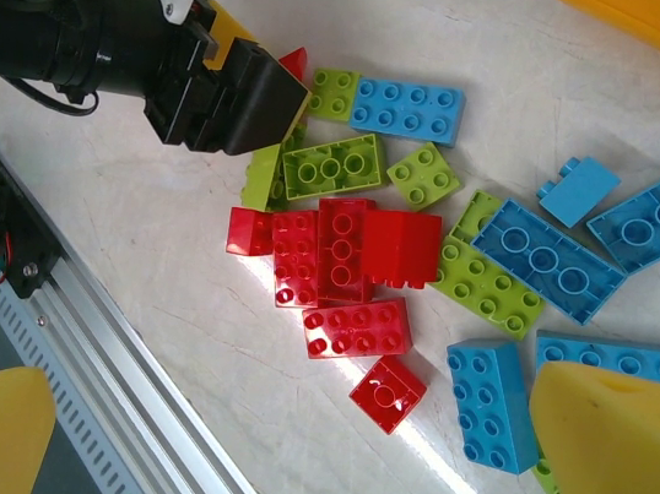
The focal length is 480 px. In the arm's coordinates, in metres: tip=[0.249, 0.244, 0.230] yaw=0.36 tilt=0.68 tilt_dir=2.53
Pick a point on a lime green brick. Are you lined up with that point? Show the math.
Lime green brick: at (475, 281)
Spot straight below the gripper: (439, 294)
Offset right in the image ≈ 0.020 m
Offset up in the image ≈ 0.007 m
Image right, in the arm's axes = (cos(yaw), sin(yaw)) = (cos(0.36), sin(0.36)) = (0.936, 0.352)
Image up, in the arm's axes = (-sin(yaw), cos(yaw)) = (-0.352, 0.936)
Move = offset right × image right + offset up × image up = 0.020 × (0.936, 0.352) + 0.007 × (-0.352, 0.936) = (0.016, 0.014) m
Goal = tip + move = (0.249, 0.244) + (0.016, 0.014) = (0.265, 0.258) m
Length of the move = √(0.016² + 0.014²) = 0.021 m
Lined up (within 0.02 m)? 0.021 ≥ 0.02, so no
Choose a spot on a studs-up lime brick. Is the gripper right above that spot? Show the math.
Studs-up lime brick: at (423, 177)
Spot straight below the gripper: (439, 294)
Offset right in the image ≈ -0.005 m
Offset up in the image ≈ 0.069 m
Image right, in the arm's axes = (cos(yaw), sin(yaw)) = (cos(0.36), sin(0.36)) = (0.936, 0.352)
Image up, in the arm's axes = (-sin(yaw), cos(yaw)) = (-0.352, 0.936)
Move = offset right × image right + offset up × image up = -0.005 × (0.936, 0.352) + 0.069 × (-0.352, 0.936) = (-0.029, 0.063) m
Goal = tip + move = (0.249, 0.244) + (-0.029, 0.063) = (0.220, 0.307) m
Length of the move = √((-0.029)² + 0.063²) = 0.069 m
Lined up (within 0.02 m)? 0.069 ≥ 0.02, so no
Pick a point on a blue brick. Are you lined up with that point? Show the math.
Blue brick: at (518, 240)
Spot straight below the gripper: (439, 294)
Offset right in the image ≈ 0.043 m
Offset up in the image ≈ 0.030 m
Image right, in the arm's axes = (cos(yaw), sin(yaw)) = (cos(0.36), sin(0.36)) = (0.936, 0.352)
Image up, in the arm's axes = (-sin(yaw), cos(yaw)) = (-0.352, 0.936)
Move = offset right × image right + offset up × image up = 0.043 × (0.936, 0.352) + 0.030 × (-0.352, 0.936) = (0.030, 0.043) m
Goal = tip + move = (0.249, 0.244) + (0.030, 0.043) = (0.279, 0.287) m
Length of the move = √(0.030² + 0.043²) = 0.052 m
Lined up (within 0.02 m)? 0.052 ≥ 0.02, so no
